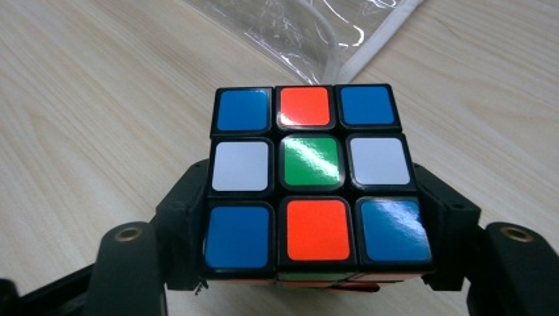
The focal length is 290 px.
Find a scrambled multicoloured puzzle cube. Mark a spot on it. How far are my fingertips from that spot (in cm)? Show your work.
Where the fingertips would meet: pixel (301, 174), depth ≈ 11.2 cm
Scrambled multicoloured puzzle cube: pixel (313, 213), depth ≈ 6.4 cm
Ahead = object depth − fingertip depth = 6.4 − 11.2 = -4.8 cm
Right of the fingertips ≈ -0.1 cm
Down from the fingertips ≈ 0.6 cm
Straight-line distance = √(ahead² + right² + down²) = √((-4.8)² + (-0.1)² + 0.6²) = 4.8 cm
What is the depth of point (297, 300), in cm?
12.4
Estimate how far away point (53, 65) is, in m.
0.183
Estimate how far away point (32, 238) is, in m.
0.135
